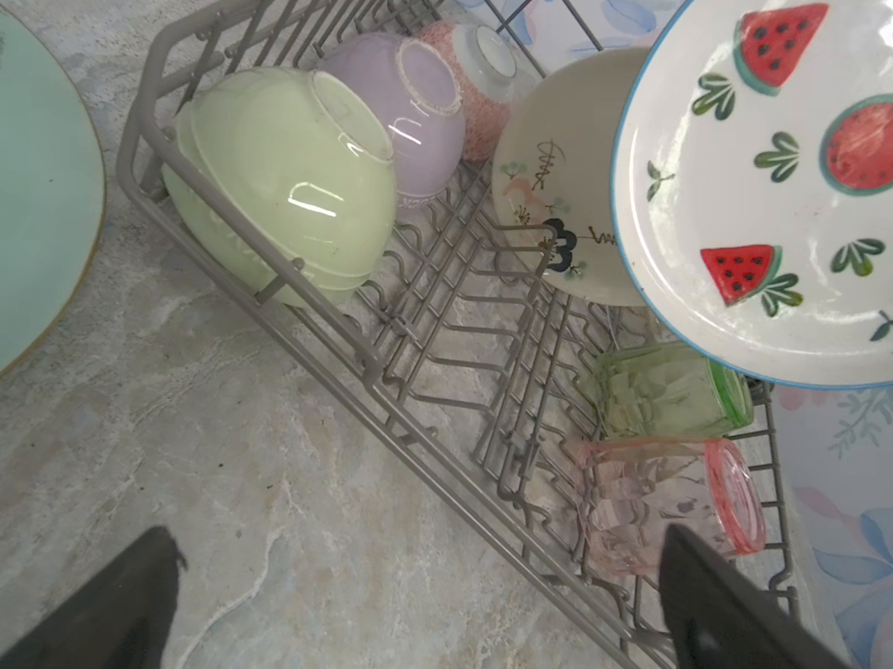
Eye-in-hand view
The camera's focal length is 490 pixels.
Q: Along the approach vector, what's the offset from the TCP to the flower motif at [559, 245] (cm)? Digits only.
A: 32.4
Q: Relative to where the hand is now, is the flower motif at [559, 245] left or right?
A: right
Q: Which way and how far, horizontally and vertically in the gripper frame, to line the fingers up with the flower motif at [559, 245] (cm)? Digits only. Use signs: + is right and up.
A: (12.6, -8.5)
